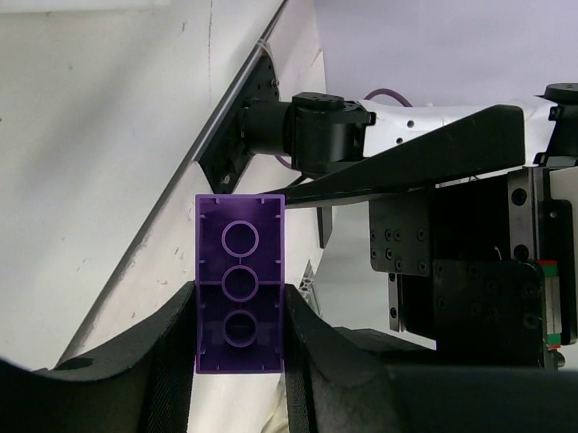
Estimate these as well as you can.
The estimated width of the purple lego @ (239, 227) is 3.0 cm.
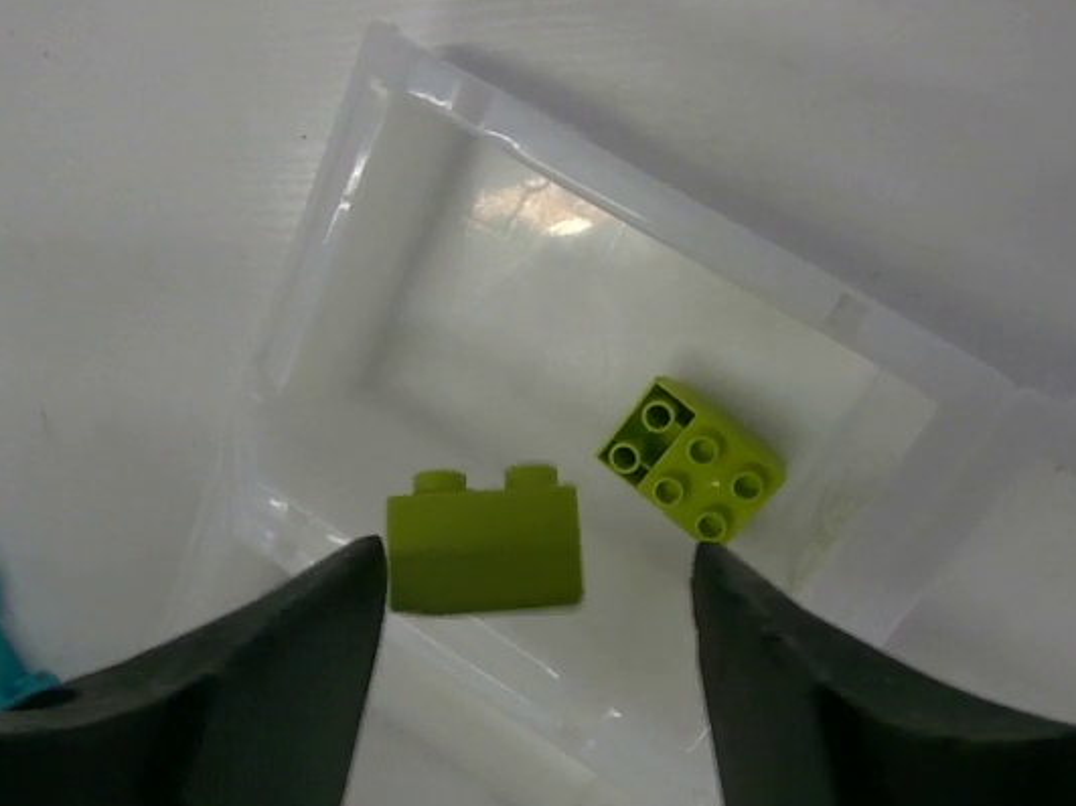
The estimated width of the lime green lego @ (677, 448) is 4.6 cm.
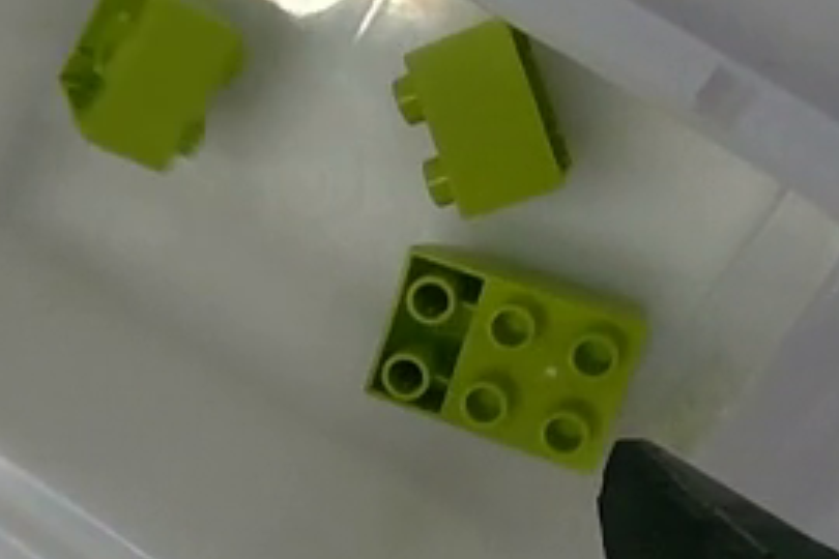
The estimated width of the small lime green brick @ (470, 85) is 2.1 cm.
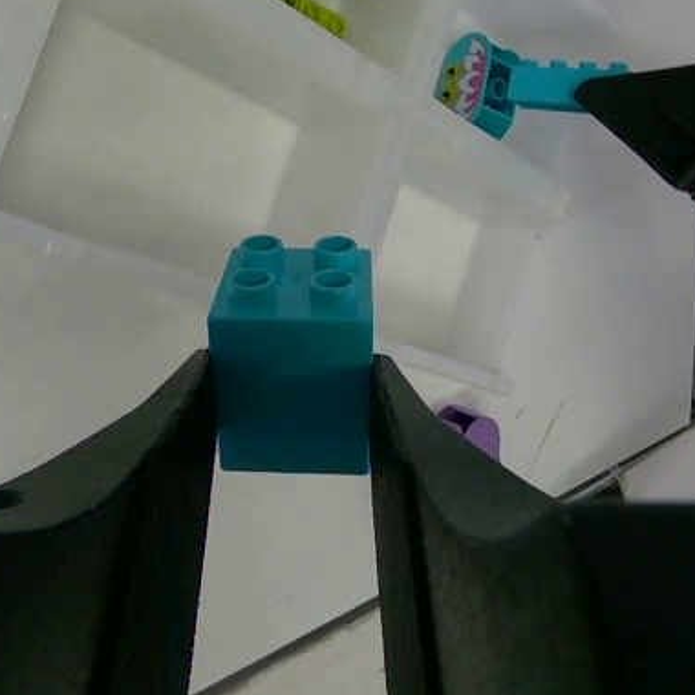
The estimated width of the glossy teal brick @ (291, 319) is 3.0 cm.
